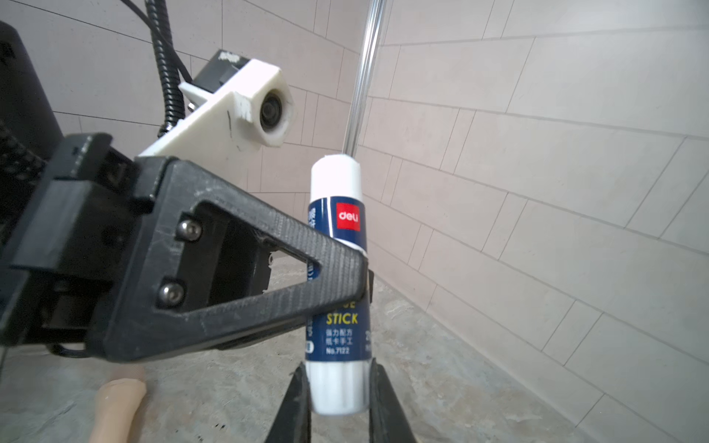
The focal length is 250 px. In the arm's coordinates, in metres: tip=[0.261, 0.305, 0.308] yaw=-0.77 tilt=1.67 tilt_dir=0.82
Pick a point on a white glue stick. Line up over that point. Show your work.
White glue stick: at (338, 336)
Spot straight below the gripper: (338, 381)
Offset right in the picture: about -0.004 m
Offset up in the picture: about -0.001 m
Picture right, in the arm's axes = (cos(yaw), sin(yaw)) = (cos(-0.77), sin(-0.77)) = (0.718, -0.696)
Picture up, in the arm's axes = (-sin(yaw), cos(yaw)) = (0.696, 0.718)
Move = offset right * picture right + offset up * picture up = -0.004 * (0.718, -0.696) + (-0.001) * (0.696, 0.718) = (-0.004, 0.002) m
Goal = tip + move = (0.261, 0.305) + (-0.004, 0.002) = (0.257, 0.307) m
Distance to move = sqrt((-0.004)^2 + 0.002^2) = 0.004 m
Lined up before moving (within 0.02 m)? 0.004 < 0.02, so yes
